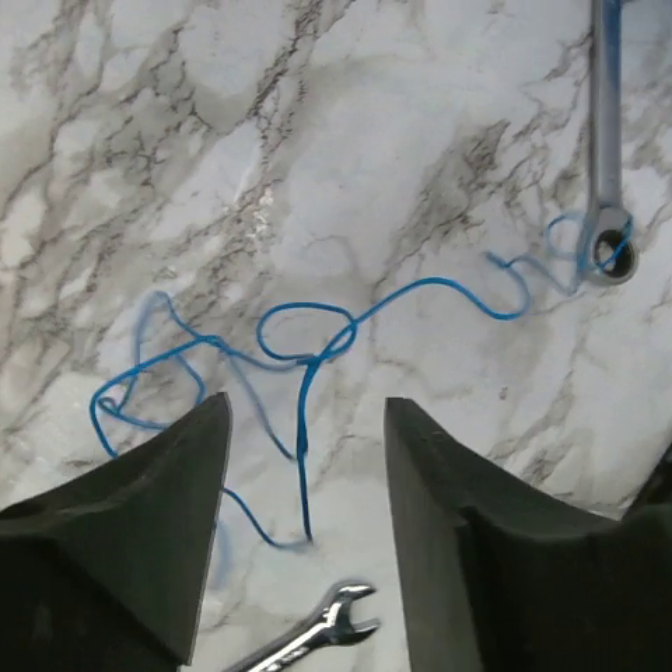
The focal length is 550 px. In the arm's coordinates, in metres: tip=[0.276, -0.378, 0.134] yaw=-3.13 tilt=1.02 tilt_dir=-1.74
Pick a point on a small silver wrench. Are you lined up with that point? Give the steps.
Small silver wrench: at (328, 626)
Spot straight below the gripper: (250, 411)
Gap right in the picture ≈ 0.039 m
Gap up in the picture ≈ -0.101 m
Picture right, in the arm's axes = (cos(yaw), sin(yaw)) = (cos(-3.13), sin(-3.13)) = (-1.000, -0.012)
Picture up, in the arm's axes = (-sin(yaw), cos(yaw)) = (0.012, -1.000)
Move = gap right × picture right + gap up × picture up = 0.039 × (-1.000, -0.012) + (-0.101) × (0.012, -1.000) = (-0.040, 0.101) m
Target = tip + move = (0.276, -0.378) + (-0.040, 0.101) = (0.236, -0.277) m
Distance to move = √((-0.040)² + 0.101²) = 0.109 m
Lined up (within 0.02 m)? 0.109 ≥ 0.02, so no
